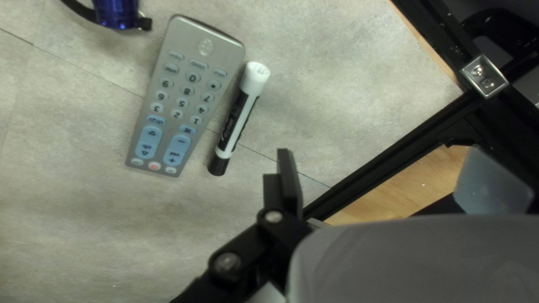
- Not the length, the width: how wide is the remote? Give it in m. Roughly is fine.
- roughly 0.05 metres
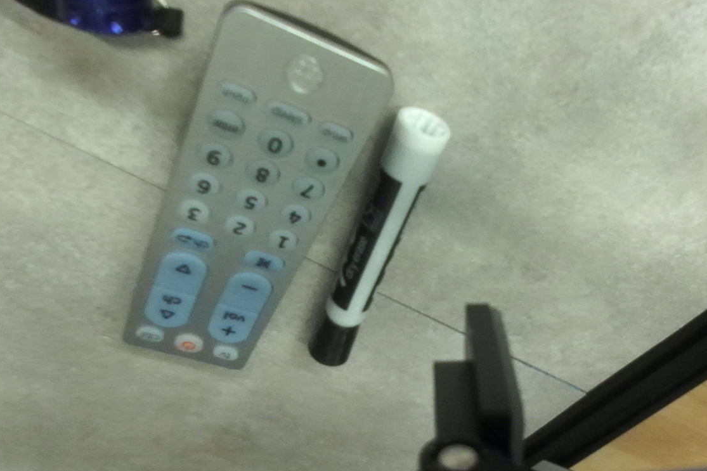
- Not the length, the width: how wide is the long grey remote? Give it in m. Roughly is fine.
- roughly 0.05 metres
